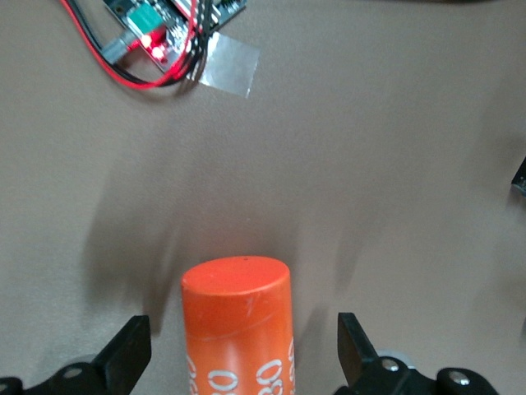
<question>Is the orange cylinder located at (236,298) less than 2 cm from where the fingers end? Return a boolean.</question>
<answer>false</answer>
